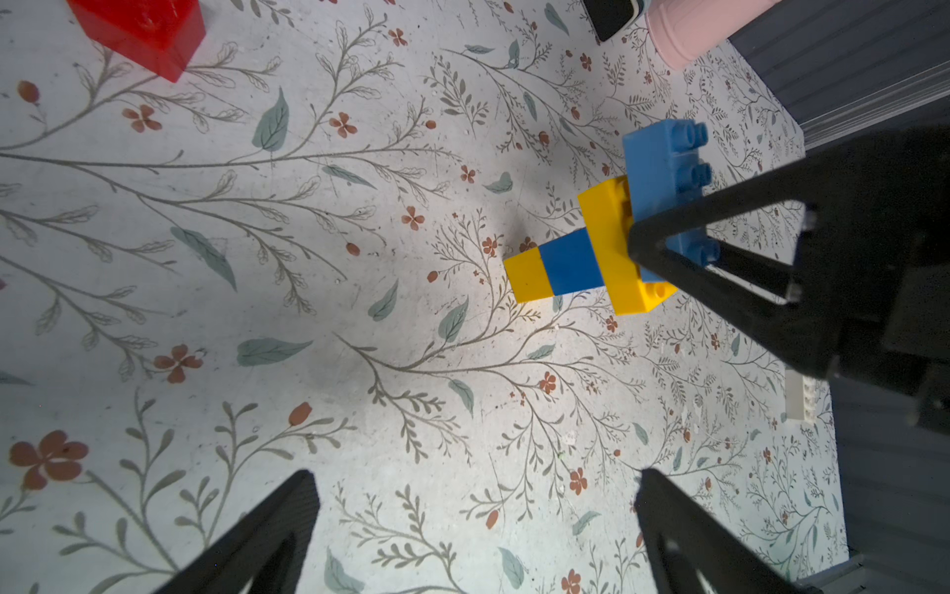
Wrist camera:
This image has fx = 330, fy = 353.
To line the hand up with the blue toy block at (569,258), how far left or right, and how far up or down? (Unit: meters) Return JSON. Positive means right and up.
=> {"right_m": 0.053, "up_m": 0.023}
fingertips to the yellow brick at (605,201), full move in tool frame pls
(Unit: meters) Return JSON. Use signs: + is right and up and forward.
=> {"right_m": 0.057, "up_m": 0.058, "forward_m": 0.085}
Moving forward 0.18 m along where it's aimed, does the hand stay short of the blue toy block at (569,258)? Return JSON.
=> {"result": false}
